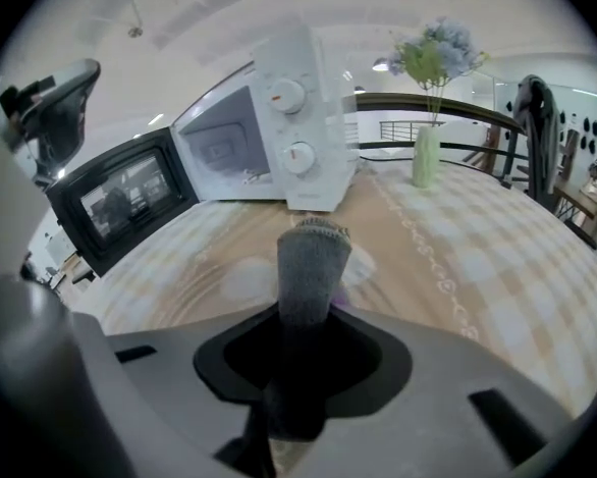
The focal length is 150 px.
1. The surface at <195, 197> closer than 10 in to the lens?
No
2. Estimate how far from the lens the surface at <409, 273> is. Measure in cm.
12.7
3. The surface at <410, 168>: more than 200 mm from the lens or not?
Yes
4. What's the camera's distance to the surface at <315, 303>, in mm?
86
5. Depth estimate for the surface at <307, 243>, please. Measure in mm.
83
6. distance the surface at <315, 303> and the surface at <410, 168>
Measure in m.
0.473
